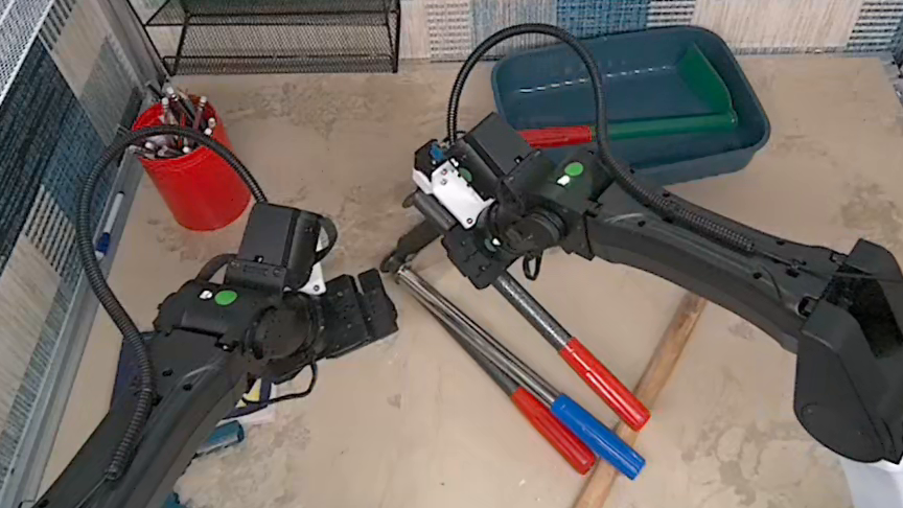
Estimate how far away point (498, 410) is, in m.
0.887
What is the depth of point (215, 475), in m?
0.856
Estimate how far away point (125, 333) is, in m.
0.540
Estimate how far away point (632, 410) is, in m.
0.796
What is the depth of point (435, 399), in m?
0.902
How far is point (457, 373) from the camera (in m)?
0.919
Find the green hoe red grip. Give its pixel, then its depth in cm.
(712, 112), 114.5 cm
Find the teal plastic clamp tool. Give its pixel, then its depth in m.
(223, 433), 0.869 m
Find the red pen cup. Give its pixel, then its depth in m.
(181, 170), 0.938 m
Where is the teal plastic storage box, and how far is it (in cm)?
(555, 83), 121.2 cm
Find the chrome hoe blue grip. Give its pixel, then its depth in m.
(608, 444), 0.818 m
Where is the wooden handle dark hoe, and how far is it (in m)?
(671, 348), 0.922 m
